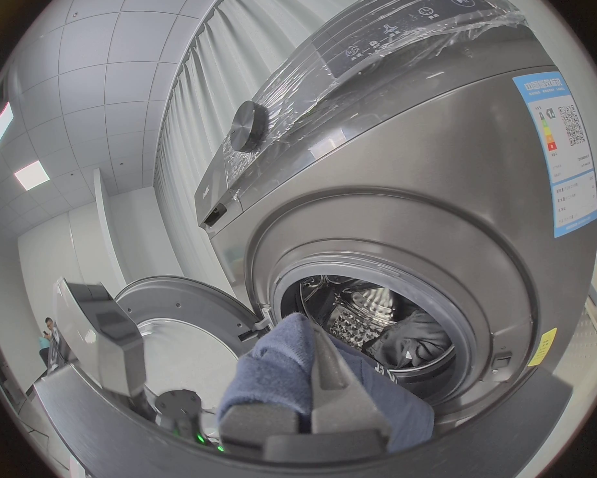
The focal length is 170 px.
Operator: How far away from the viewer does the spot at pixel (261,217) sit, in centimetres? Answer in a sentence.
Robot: The picture puts the spot at pixel (261,217) at a depth of 21.6 cm.
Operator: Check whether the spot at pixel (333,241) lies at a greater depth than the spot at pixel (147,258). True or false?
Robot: false
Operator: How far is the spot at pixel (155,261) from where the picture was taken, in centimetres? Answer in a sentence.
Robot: The picture puts the spot at pixel (155,261) at a depth of 302.9 cm.
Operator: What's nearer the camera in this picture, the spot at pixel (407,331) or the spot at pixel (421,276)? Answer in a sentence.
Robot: Comparing the spot at pixel (407,331) and the spot at pixel (421,276), the smaller distance from the camera belongs to the spot at pixel (421,276).
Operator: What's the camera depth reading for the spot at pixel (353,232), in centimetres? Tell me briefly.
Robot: The depth of the spot at pixel (353,232) is 15.6 cm.
